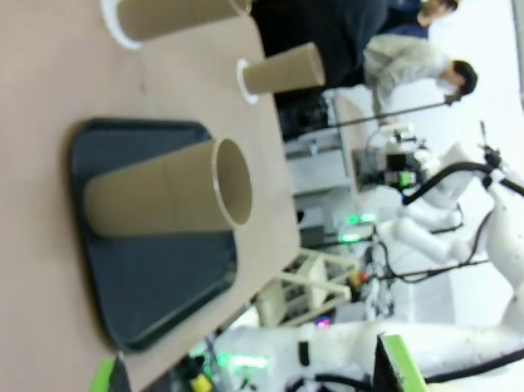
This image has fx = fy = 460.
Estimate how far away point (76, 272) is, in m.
0.435
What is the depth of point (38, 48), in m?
0.426
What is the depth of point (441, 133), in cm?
323.4
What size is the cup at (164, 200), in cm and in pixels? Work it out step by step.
Physical size ≈ 16.8 cm
Edge pixels: (89, 221), (248, 177)
Size in the image = √((248 - 89)² + (221 - 177)²) = 165 px
